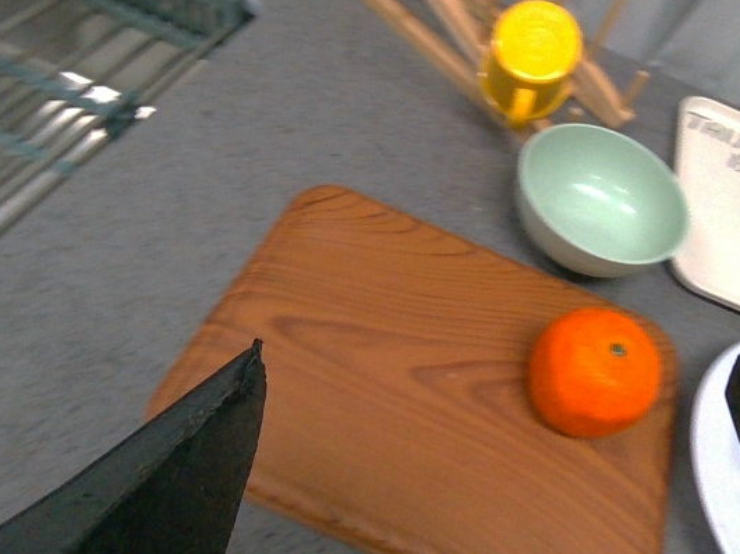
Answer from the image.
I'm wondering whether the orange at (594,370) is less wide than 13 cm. yes
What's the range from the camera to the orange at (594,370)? 12.0 in
